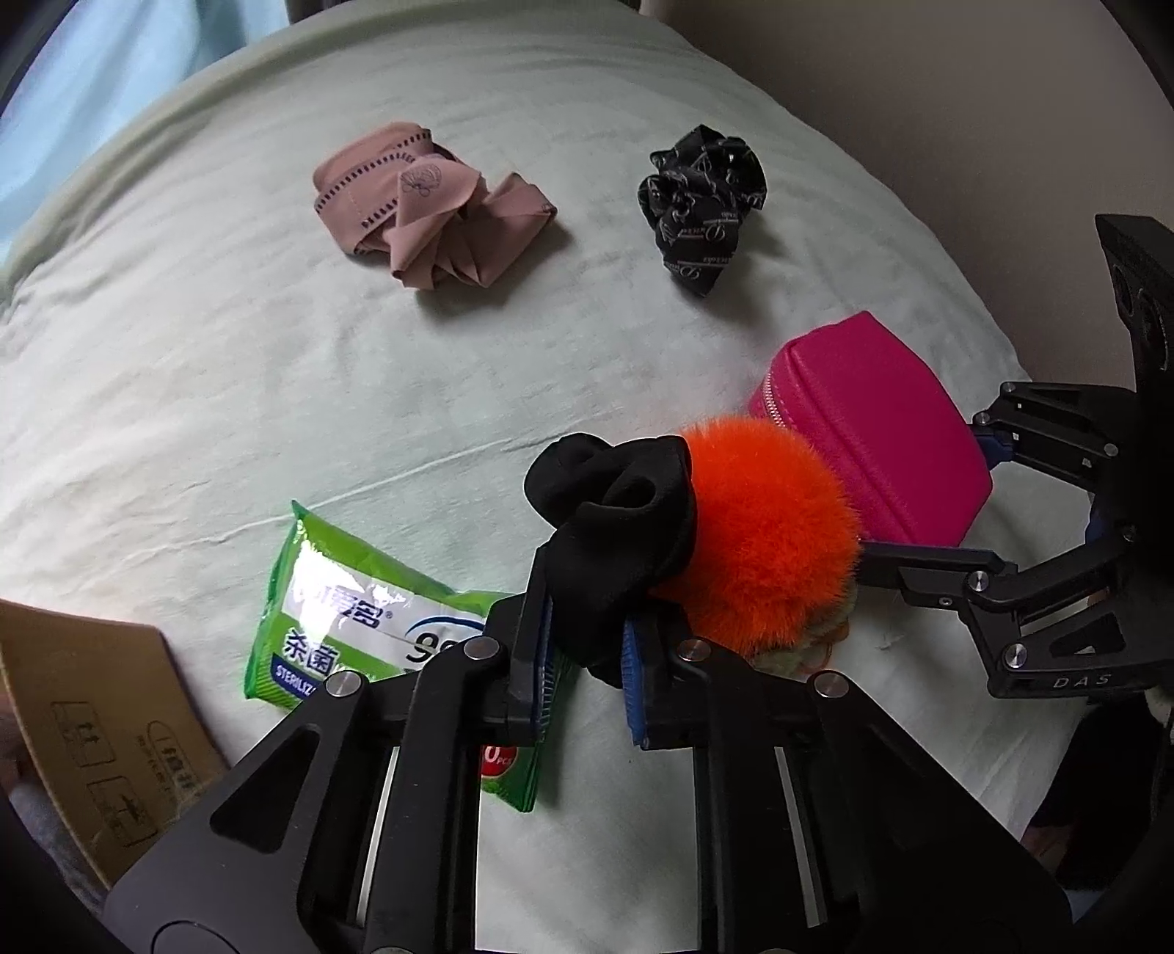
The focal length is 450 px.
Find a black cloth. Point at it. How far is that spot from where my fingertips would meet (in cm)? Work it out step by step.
Where the fingertips would meet: at (585, 574), depth ≈ 13.1 cm
Black cloth: at (624, 514), depth ≈ 8.6 cm
Forward = object depth - fingertip depth = 8.6 - 13.1 = -4.5 cm
Right of the fingertips ≈ 0.8 cm
Down from the fingertips ≈ -2.4 cm
Straight-line distance = √(forward² + right² + down²) = √((-4.5)² + 0.8² + (-2.4)²) = 5.2 cm
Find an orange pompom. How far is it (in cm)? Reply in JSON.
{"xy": [764, 536], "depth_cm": 9.3}
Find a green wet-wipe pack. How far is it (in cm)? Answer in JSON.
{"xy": [353, 610], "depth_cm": 11.0}
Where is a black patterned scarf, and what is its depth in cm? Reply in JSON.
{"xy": [698, 206], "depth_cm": 16.0}
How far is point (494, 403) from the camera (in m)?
0.154
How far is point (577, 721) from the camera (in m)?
0.119
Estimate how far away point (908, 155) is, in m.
0.315
